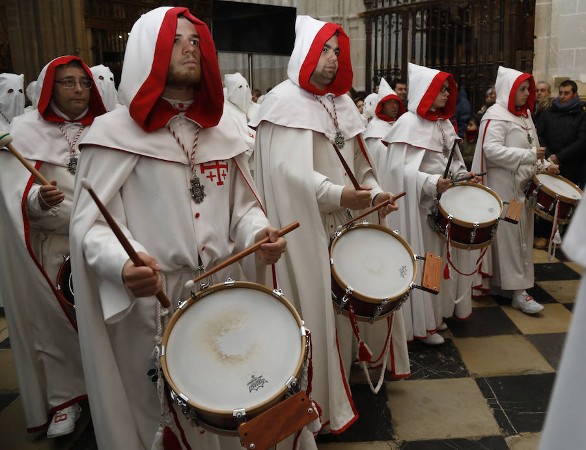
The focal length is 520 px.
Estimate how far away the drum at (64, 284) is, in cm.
302.9
